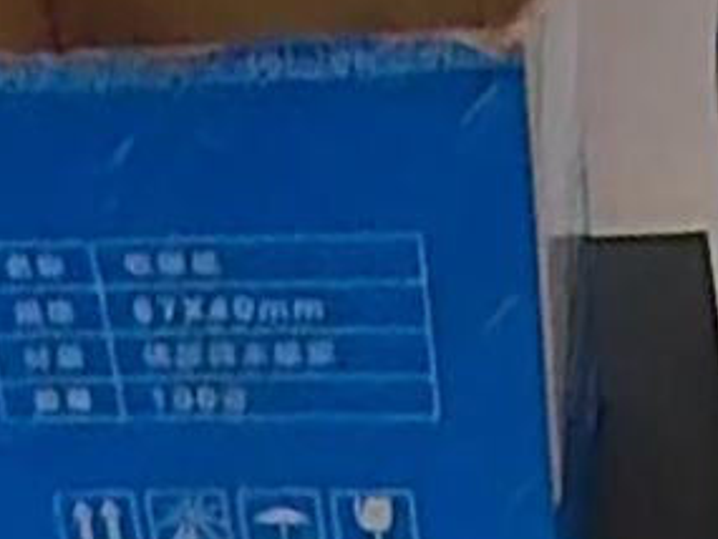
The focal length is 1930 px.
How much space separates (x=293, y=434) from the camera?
56.3cm

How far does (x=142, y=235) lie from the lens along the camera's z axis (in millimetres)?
534

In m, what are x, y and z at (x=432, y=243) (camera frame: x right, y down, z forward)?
(0.020, -0.007, 0.518)

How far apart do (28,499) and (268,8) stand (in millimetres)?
210

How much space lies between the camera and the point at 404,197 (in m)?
0.51

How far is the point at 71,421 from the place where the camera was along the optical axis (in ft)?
1.86

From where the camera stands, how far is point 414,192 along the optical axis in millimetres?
508

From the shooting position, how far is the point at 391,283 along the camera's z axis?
0.53 metres

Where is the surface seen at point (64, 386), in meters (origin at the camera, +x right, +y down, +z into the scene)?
(-0.085, 0.034, 0.563)

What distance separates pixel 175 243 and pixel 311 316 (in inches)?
1.68

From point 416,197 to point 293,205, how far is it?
0.03m

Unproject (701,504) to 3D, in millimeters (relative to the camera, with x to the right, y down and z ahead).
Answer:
(124, 85, 696)

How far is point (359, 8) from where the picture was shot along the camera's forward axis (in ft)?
2.23

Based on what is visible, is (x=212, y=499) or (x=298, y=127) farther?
(x=212, y=499)

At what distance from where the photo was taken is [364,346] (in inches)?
21.34

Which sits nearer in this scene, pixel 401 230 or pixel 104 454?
pixel 401 230

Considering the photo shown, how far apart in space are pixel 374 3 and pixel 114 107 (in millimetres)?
182

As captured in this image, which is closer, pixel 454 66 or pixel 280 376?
pixel 454 66

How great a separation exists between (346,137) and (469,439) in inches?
4.08

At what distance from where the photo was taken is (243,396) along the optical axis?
558 mm

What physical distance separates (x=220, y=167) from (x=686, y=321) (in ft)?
1.00
